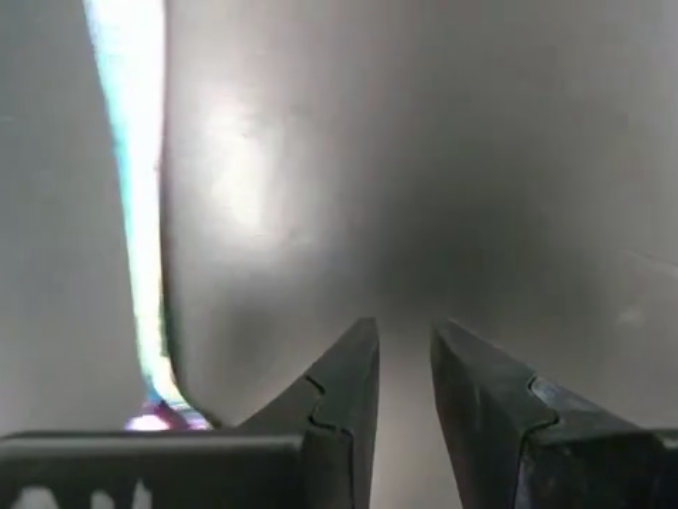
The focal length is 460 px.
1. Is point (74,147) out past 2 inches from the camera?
yep
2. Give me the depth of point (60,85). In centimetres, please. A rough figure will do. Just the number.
13
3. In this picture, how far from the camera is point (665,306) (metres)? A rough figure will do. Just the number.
0.13
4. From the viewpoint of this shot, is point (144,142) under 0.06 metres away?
nope
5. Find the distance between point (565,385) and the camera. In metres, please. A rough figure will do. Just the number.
0.13
